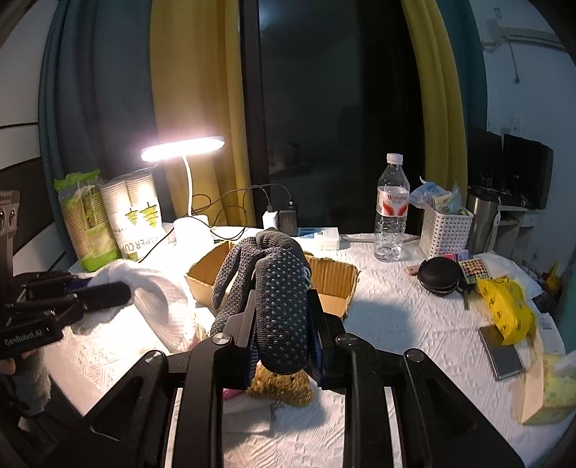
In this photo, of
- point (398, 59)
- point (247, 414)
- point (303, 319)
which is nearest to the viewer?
point (303, 319)

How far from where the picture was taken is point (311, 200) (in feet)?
3.215

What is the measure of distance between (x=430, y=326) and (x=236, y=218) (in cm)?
66.8

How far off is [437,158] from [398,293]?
75.9 cm

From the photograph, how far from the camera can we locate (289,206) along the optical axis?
0.518m

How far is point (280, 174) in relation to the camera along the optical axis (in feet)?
3.035

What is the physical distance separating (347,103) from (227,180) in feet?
1.915

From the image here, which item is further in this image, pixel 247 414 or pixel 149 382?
pixel 247 414

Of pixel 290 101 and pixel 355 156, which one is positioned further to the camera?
pixel 355 156

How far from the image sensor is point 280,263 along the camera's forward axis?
116 millimetres

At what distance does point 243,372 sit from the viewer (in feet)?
0.217

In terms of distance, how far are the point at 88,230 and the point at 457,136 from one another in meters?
1.374

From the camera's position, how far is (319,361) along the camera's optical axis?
0.075 meters

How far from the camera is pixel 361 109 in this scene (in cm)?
81.4

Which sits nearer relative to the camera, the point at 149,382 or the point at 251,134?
the point at 149,382

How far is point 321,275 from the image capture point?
373 mm

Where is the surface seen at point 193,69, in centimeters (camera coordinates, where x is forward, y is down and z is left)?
(49.2, -48.4, 27.3)

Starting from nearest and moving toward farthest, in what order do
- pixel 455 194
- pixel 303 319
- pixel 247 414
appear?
1. pixel 303 319
2. pixel 247 414
3. pixel 455 194

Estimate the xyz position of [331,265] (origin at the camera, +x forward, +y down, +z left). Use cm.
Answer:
(36.0, 5.0, -7.0)

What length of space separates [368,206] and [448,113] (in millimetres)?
595

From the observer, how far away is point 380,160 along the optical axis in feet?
2.973

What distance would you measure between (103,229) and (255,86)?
2.366 ft

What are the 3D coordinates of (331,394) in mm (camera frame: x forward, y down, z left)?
(216, 189, -52)
